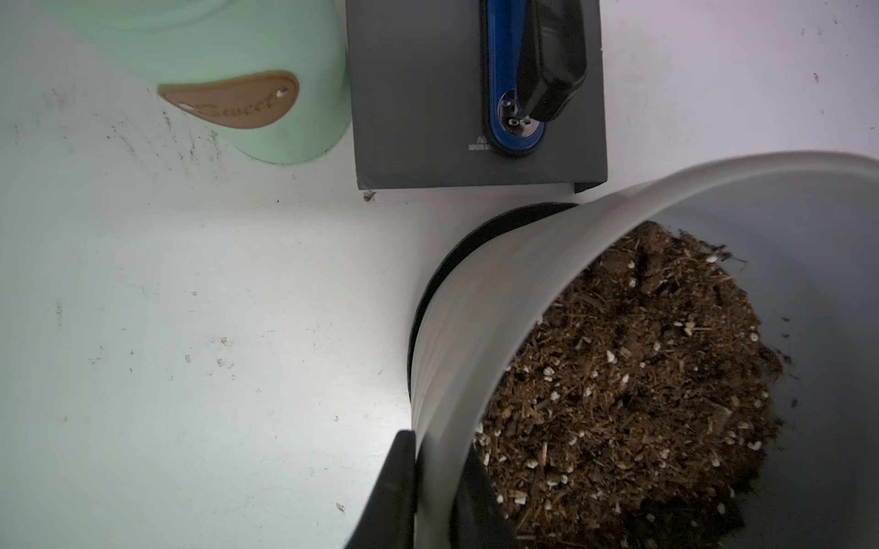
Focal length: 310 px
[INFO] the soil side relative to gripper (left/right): right
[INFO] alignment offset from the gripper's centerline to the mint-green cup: left: 8.6cm, then up: 10.6cm
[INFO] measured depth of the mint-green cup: 10.4cm
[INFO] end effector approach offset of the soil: 3.9cm
